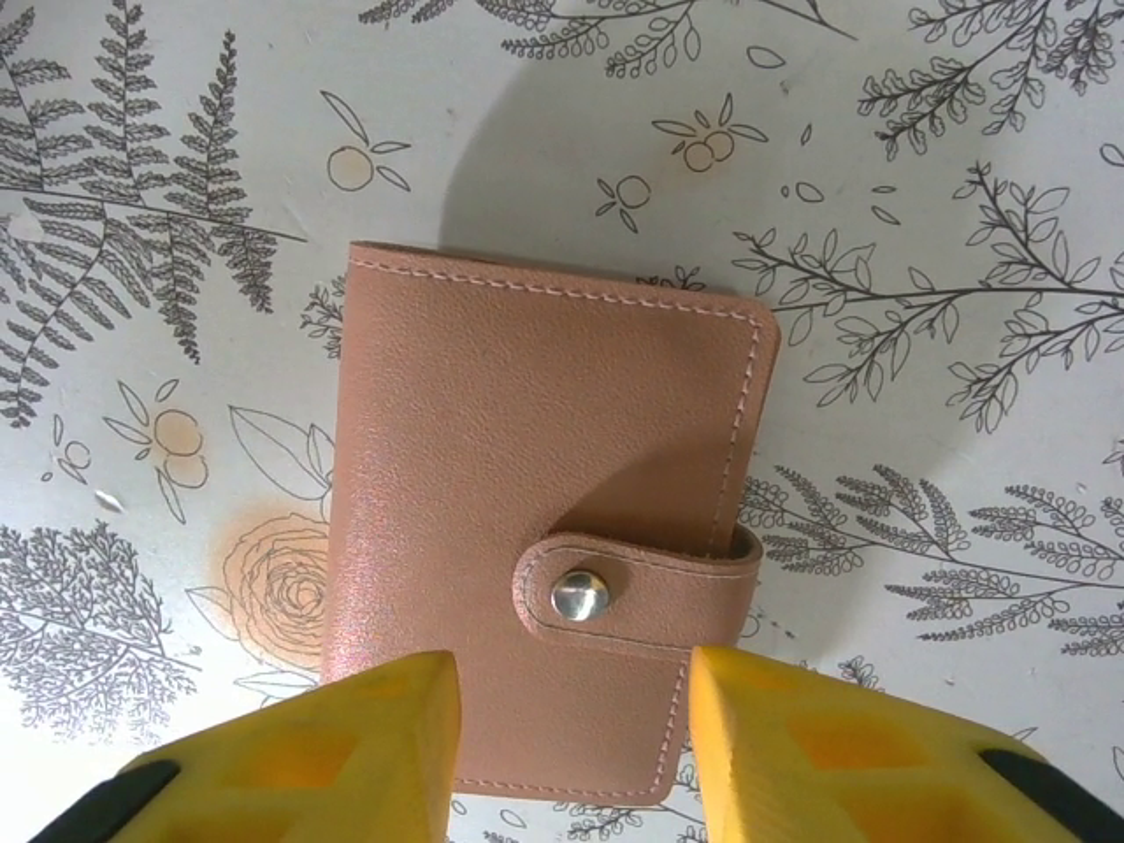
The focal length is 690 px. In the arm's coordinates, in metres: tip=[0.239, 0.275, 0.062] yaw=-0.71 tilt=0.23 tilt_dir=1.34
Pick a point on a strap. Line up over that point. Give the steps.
Strap: pixel (659, 589)
Going straight down, the gripper lands at: (588, 599)
Offset right in the image: about 0.012 m
Offset up in the image: about 0.001 m
Image right, in the arm's axes = (cos(yaw), sin(yaw)) = (cos(-0.71), sin(-0.71)) = (0.758, -0.652)
Image up, in the arm's axes = (-sin(yaw), cos(yaw)) = (0.652, 0.758)
Move = offset right * image right + offset up * image up = 0.012 * (0.758, -0.652) + 0.001 * (0.652, 0.758) = (0.010, -0.007) m
Goal = tip + move = (0.239, 0.275) + (0.010, -0.007) = (0.249, 0.268) m
Distance to move = sqrt(0.010^2 + (-0.007)^2) = 0.012 m
Lined up already (within 0.02 m)? 0.012 < 0.02, so yes
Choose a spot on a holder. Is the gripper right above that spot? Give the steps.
Holder: pixel (545, 475)
Going straight down, the gripper lands at: (588, 599)
Offset right in the image: about -0.007 m
Offset up in the image: about 0.020 m
Image right, in the arm's axes = (cos(yaw), sin(yaw)) = (cos(-0.71), sin(-0.71)) = (0.758, -0.652)
Image up, in the arm's axes = (-sin(yaw), cos(yaw)) = (0.652, 0.758)
Move = offset right * image right + offset up * image up = -0.007 * (0.758, -0.652) + 0.020 * (0.652, 0.758) = (0.008, 0.020) m
Goal = tip + move = (0.239, 0.275) + (0.008, 0.020) = (0.247, 0.295) m
Distance to move = sqrt(0.008^2 + 0.020^2) = 0.022 m
Lined up (within 0.02 m)? 0.022 >= 0.02, so no
